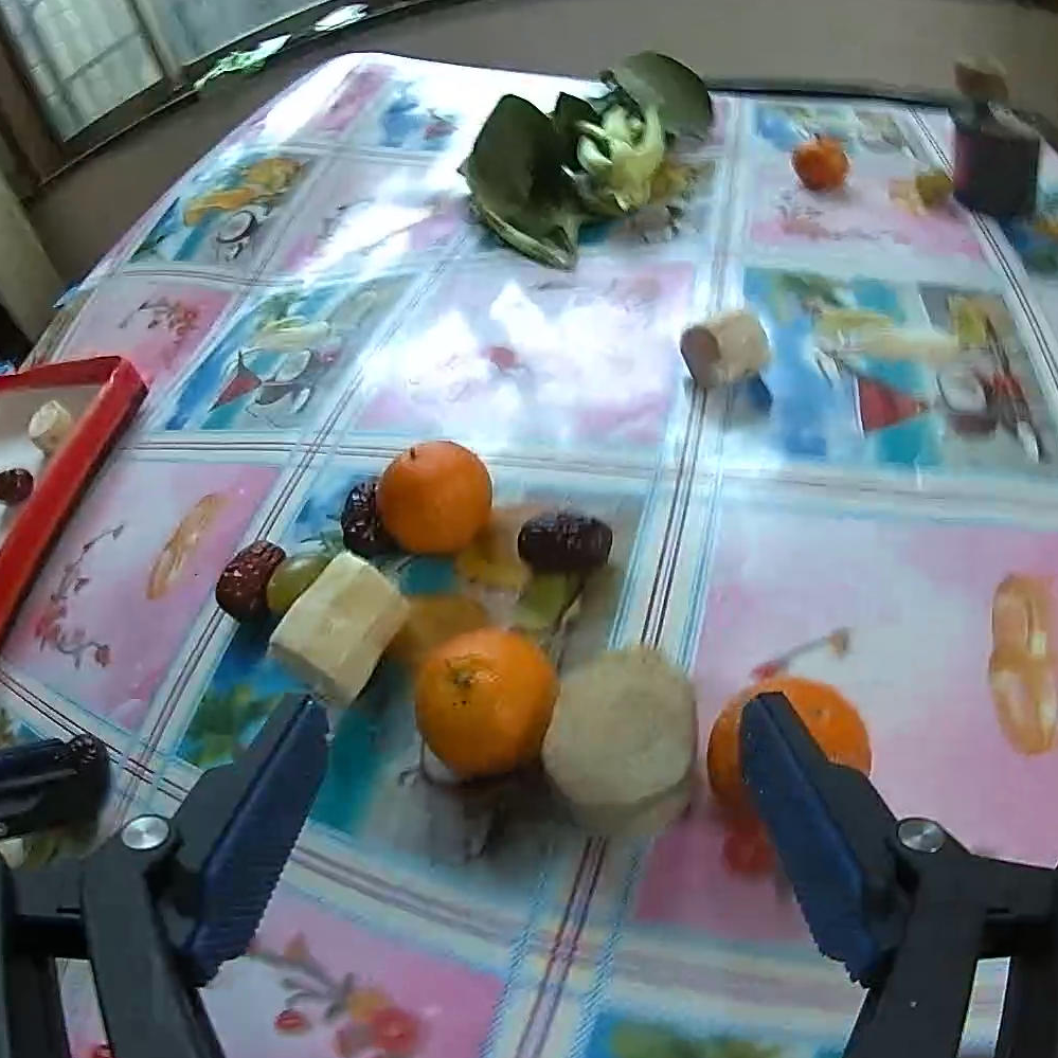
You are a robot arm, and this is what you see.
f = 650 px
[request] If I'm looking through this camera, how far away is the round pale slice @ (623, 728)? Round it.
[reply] It's about 5 inches away.
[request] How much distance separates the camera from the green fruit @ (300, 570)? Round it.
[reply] 8 inches.
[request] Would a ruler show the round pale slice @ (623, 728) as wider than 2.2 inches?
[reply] no
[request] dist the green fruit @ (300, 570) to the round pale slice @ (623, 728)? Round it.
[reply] Around 4 inches.
